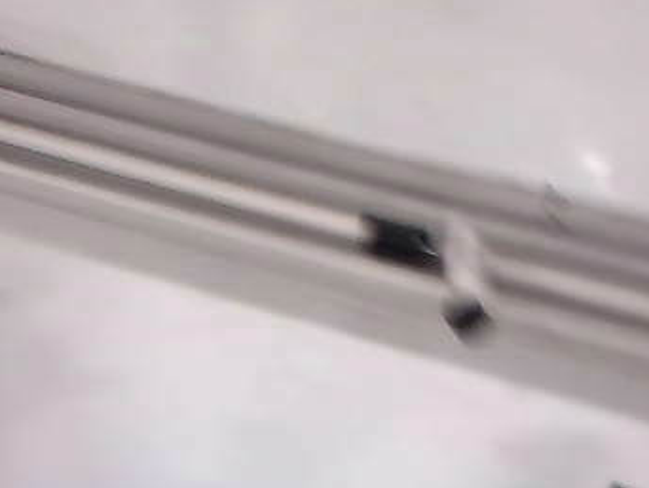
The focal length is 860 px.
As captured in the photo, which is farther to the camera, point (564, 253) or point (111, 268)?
point (111, 268)

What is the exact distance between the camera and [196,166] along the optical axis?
18.03 inches

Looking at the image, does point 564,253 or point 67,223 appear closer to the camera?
point 564,253

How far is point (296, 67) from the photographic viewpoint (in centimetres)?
43.4

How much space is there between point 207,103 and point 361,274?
5.63 inches

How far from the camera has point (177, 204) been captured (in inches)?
17.22

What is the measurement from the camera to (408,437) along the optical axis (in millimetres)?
837

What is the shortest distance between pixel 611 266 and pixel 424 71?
12.7cm

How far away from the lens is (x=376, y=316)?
811mm

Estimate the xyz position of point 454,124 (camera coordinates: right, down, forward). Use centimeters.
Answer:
(6.2, -5.7, 41.1)

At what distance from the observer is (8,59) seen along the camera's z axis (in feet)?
1.618

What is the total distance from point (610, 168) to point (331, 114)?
13.9cm

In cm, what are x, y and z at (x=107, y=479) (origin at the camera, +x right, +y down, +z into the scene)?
(-24.6, 26.8, 100.0)

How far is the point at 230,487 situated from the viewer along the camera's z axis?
3.078ft

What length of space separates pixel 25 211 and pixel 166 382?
0.226m

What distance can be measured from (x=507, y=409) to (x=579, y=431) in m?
0.069

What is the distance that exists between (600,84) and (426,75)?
0.081 meters

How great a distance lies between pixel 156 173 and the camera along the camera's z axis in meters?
0.456

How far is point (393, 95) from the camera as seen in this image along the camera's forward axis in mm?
419

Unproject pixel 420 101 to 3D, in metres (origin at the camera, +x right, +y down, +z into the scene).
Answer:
(0.046, -0.068, 0.414)
